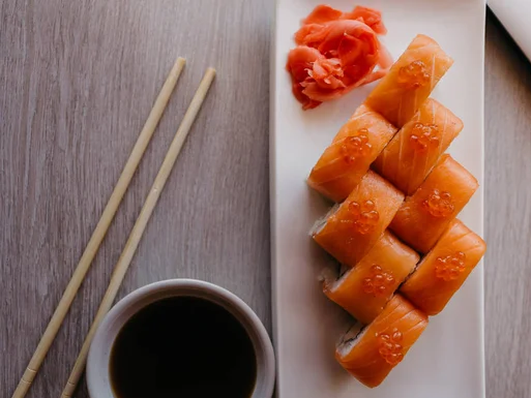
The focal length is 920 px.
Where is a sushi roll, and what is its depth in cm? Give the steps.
Position in the image: (434, 205)
Edge pixels: (406, 243), (463, 166)
Span in the image = √((463 − 406)² + (243 − 166)²) = 96 px
Real span ≈ 4.4 cm
Depth = focal length × real span ÷ span in the image = 920 × 4.4 ÷ 96 = 42.2 cm
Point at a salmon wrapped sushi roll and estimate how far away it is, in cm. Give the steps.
Position in the image: (351, 154)
Edge pixels: (321, 192), (380, 115)
Span in the image = √((380 − 321)² + (192 − 115)²) = 97 px
Real span ≈ 4.5 cm
Depth = focal length × real span ÷ span in the image = 920 × 4.5 ÷ 97 = 42.7 cm
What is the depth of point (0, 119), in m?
0.45
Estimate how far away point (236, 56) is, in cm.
46.0
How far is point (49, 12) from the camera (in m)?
0.46
